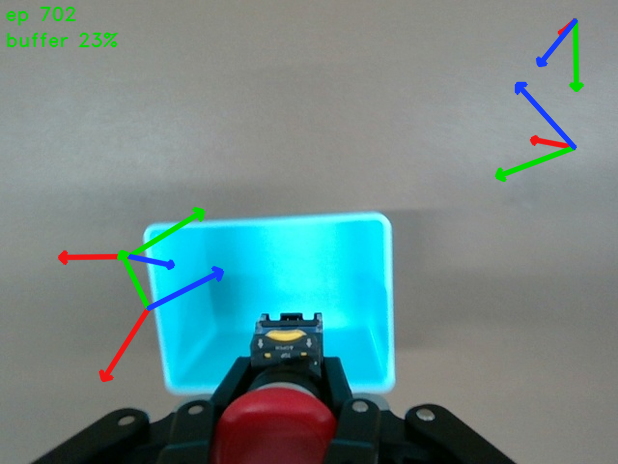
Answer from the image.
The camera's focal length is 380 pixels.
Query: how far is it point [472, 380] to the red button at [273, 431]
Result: 24.9 centimeters
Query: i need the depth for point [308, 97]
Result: 26.8 centimeters
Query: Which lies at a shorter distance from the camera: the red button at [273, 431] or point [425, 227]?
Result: the red button at [273, 431]
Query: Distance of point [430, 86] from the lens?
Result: 26.1 centimeters
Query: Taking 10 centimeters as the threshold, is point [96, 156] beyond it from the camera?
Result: yep
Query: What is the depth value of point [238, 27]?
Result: 26.3 centimeters
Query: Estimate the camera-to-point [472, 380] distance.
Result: 30.0 centimeters
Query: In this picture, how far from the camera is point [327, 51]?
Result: 26.2 centimeters
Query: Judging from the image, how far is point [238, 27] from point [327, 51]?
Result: 6.5 centimeters
